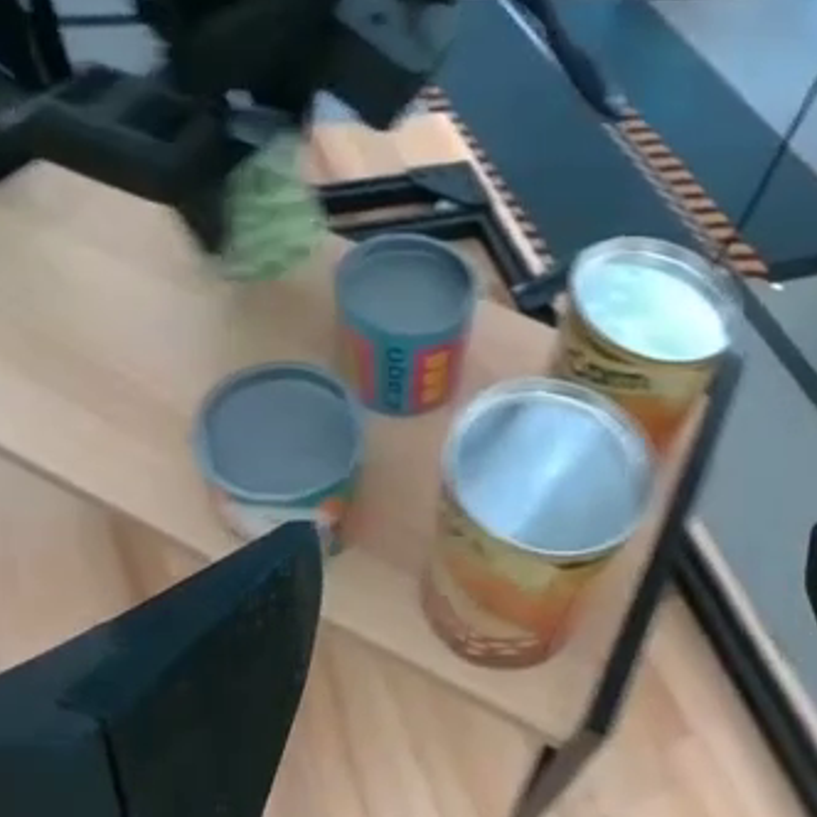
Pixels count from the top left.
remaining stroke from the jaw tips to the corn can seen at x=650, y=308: 0.213 metres
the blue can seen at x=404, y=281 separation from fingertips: 0.271 metres
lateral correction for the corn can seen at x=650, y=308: right
